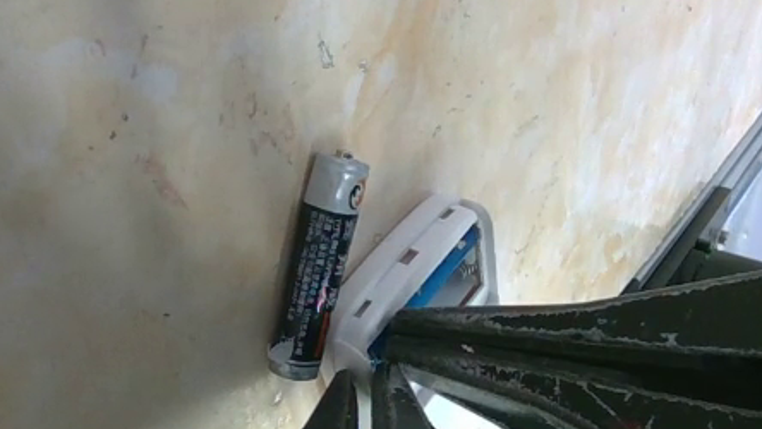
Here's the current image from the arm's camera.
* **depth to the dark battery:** 13.1 cm.
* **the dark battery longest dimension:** 4.2 cm.
